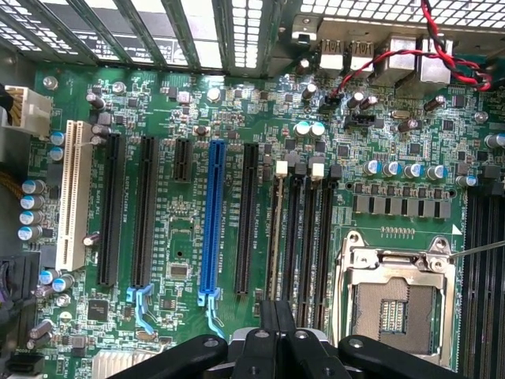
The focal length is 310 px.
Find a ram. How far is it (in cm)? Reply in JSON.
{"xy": [273, 244], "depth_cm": 19.3}
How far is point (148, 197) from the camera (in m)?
0.185
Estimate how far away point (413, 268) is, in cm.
19.2
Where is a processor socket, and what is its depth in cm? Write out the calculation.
Position in the image: (394, 305)
Edge pixels: (334, 294), (453, 301)
Span in the image = √((453 - 334)² + (301 - 294)²) = 119 px
True span ≈ 7.8 cm
Distance from the camera = focal length · true span / span in the image = 310 · 7.8 / 119 = 20.3 cm
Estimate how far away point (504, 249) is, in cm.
19.4
